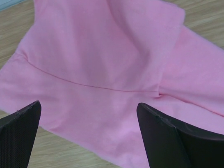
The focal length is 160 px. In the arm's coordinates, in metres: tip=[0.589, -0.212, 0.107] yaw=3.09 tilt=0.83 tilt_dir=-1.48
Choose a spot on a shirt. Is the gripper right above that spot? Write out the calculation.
Shirt: pixel (97, 68)
Spot straight below the gripper: (100, 95)
Gap right in the picture ≈ -0.003 m
Gap up in the picture ≈ 0.038 m
Picture right, in the arm's axes = (cos(yaw), sin(yaw)) = (cos(3.09), sin(3.09)) = (-0.999, 0.052)
Picture up, in the arm's axes = (-sin(yaw), cos(yaw)) = (-0.052, -0.999)
Move = gap right * picture right + gap up * picture up = -0.003 * (-0.999, 0.052) + 0.038 * (-0.052, -0.999) = (0.001, -0.038) m
Target = tip + move = (0.589, -0.212) + (0.001, -0.038) = (0.590, -0.250) m
Distance to move = sqrt(0.001^2 + (-0.038)^2) = 0.038 m
Lined up (within 0.02 m)? 0.038 >= 0.02, so no
